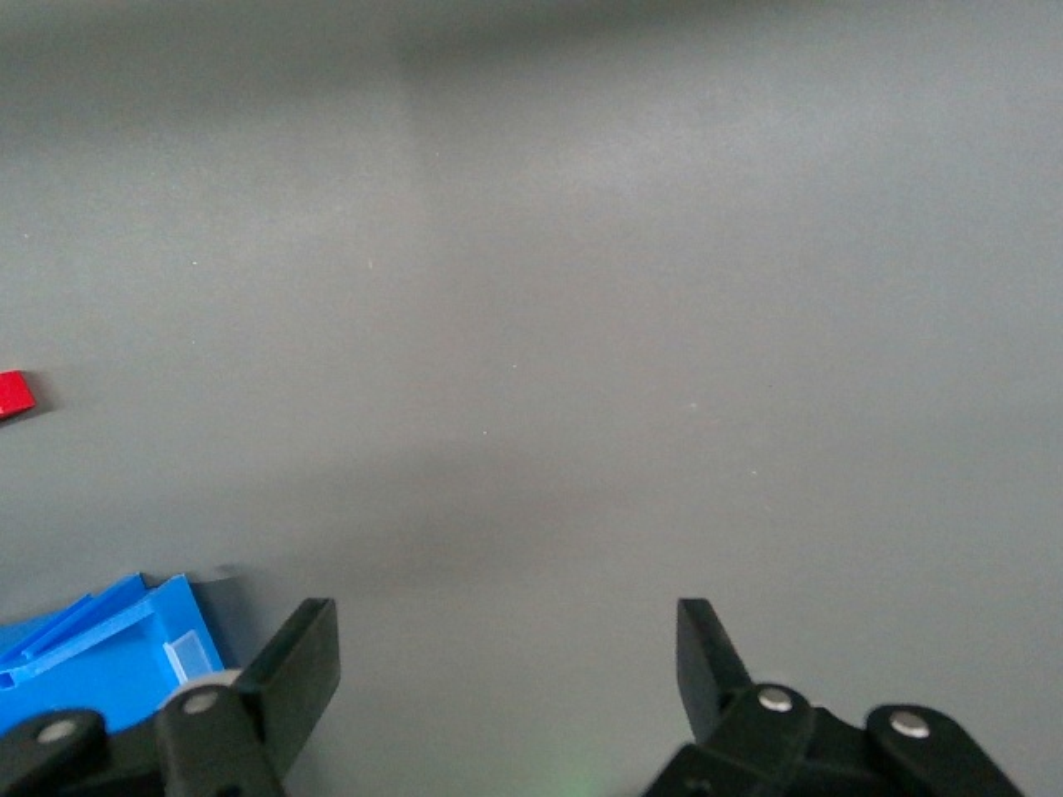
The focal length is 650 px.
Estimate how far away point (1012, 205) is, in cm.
53.3
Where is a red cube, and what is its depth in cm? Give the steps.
Position in the image: (12, 392)
Edge pixels: (19, 371), (19, 414)
Apparent size = 414 - 371 = 43 px
True size ≈ 4.0 cm
Distance = focal length * true size / apparent size = 650 * 4.0 / 43 = 60.5 cm
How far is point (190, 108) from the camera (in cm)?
52.8
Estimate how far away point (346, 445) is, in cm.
59.3
